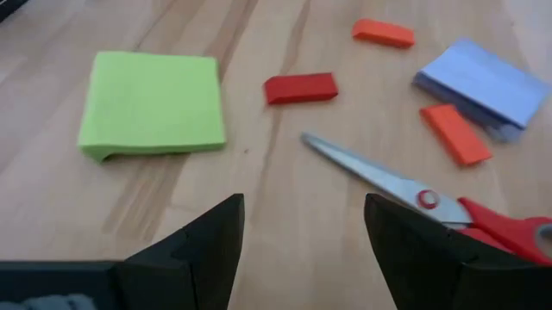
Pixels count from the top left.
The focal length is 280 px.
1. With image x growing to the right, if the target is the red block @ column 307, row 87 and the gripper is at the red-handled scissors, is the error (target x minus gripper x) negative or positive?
negative
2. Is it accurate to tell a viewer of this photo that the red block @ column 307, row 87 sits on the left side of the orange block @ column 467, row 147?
yes
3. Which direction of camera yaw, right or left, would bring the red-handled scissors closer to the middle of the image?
right
